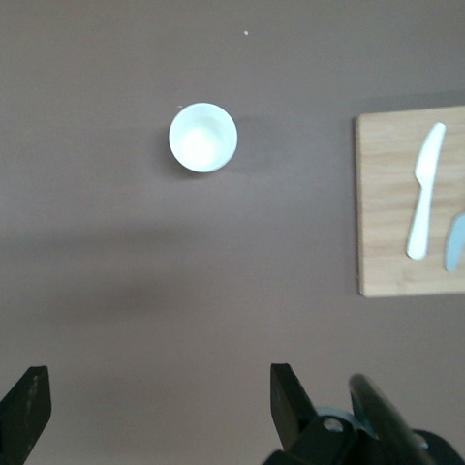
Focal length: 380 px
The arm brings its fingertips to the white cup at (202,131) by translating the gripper 4 cm to the right, 16 cm up and 35 cm forward.
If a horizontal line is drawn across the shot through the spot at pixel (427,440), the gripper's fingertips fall above it.
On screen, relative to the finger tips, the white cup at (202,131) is higher.
